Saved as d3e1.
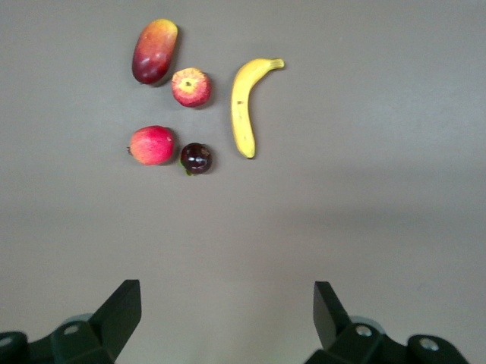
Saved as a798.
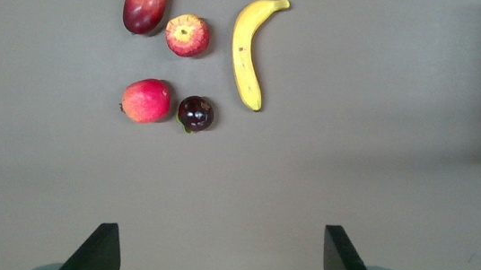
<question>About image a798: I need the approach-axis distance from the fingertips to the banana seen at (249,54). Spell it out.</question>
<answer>sixteen inches</answer>
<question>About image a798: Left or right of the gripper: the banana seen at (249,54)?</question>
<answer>right</answer>
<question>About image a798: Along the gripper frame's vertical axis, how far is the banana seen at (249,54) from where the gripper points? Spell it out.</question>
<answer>up by five inches</answer>
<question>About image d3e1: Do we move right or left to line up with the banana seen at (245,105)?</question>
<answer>right</answer>
